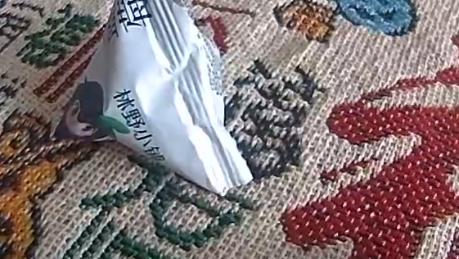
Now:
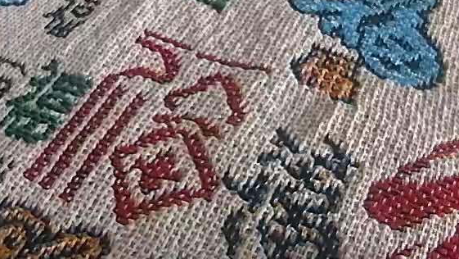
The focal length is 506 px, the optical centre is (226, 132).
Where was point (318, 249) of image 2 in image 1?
[280, 156]
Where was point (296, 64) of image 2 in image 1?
[278, 10]
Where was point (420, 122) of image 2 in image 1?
[386, 60]
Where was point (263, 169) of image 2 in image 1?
[238, 90]
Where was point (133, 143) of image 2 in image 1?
hidden
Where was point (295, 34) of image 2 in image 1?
out of view
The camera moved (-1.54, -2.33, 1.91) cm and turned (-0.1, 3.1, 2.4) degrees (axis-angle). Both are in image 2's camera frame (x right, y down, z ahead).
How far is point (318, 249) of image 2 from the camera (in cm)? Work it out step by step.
Match in image 1: (280, 156)
Lens distortion: small
Without the rotation = (280, 156) rotated by (0.1, -3.1, -2.4) degrees = (253, 153)
Parallax in y = 153 − 249 = -96 px
Pixels from centre = 153 − 132 = 21 px
Depth = (focal length × move down − pixels from centre × move ahead) ÷ parallax = (506 × (-2.33) − 21 × 1.91) ÷ (-96) = (-1178.98 − 40.11) ÷ (-96) = -1219.09 ÷ (-96) = 12.7 cm
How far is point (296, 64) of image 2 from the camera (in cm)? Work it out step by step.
Match in image 1: (278, 10)
Lens distortion: small
Without the rotation = (278, 10) rotated by (0.1, -3.1, -2.4) degrees = (245, 8)
Parallax in y = 8 − 64 = -56 px
Pixels from centre = 8 − 132 = -124 px
Depth = (focal length × move down − pixels from centre × move ahead) ÷ parallax = (506 × (-2.33) − (-124) × 1.91) ÷ (-56) = (-1178.98 − (-236.84)) ÷ (-56) = -942.14 ÷ (-56) = 16.8 cm
